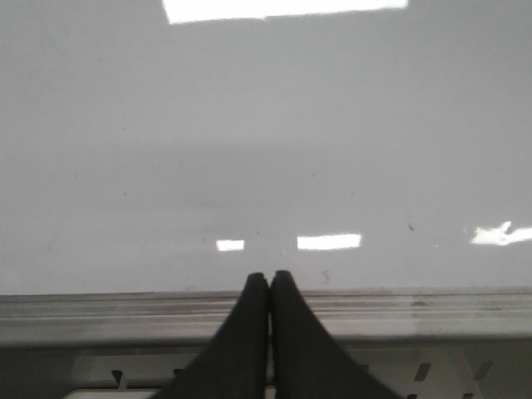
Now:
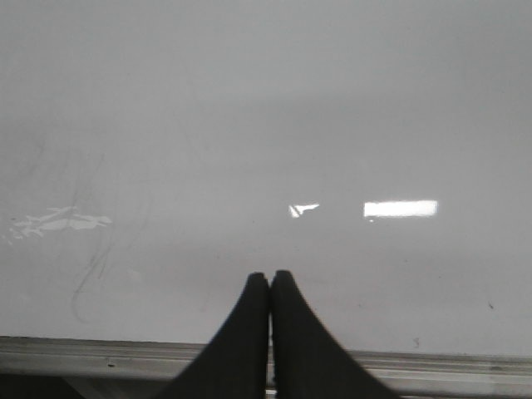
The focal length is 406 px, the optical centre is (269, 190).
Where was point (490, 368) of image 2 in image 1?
[411, 304]
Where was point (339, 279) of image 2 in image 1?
[235, 201]
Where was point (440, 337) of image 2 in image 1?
[354, 269]
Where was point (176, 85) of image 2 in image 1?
out of view
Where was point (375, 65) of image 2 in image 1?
out of view
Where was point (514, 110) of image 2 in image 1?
[431, 2]
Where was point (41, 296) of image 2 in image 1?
out of view
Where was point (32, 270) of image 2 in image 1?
out of view
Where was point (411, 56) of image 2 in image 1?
out of view
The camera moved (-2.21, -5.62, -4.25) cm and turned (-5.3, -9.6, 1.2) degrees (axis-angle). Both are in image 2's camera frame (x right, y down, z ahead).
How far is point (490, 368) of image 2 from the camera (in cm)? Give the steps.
Same point in image 1: (411, 304)
Lens distortion: small
Corrected for the turn = (411, 304) rotated by (5.3, 9.6, -1.2) degrees = (491, 268)
Shift in y = 268 - 368 = -100 px
Pixels from centre = 268 - 190 = 78 px
Depth = (focal length * move down - pixels from centre * move ahead) / shift = (406 * (-5.62) - 78 * (-4.25)) / (-100) = (-2281.72 - (-331.5)) / (-100) = -1950.22 / (-100) = 19.5 cm
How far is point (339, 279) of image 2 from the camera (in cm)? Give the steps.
Same point in image 1: (235, 201)
Lens distortion: small
Corrected for the turn = (235, 201) rotated by (5.3, 9.6, -1.2) degrees = (303, 163)
Shift in y = 163 - 279 = -116 px
Pixels from centre = 163 - 190 = -27 px
Depth = (focal length * move down - pixels from centre * move ahead) / shift = (406 * (-5.62) - (-27) * (-4.25)) / (-116) = (-2281.72 - 114.75) / (-116) = -2396.47 / (-116) = 20.7 cm
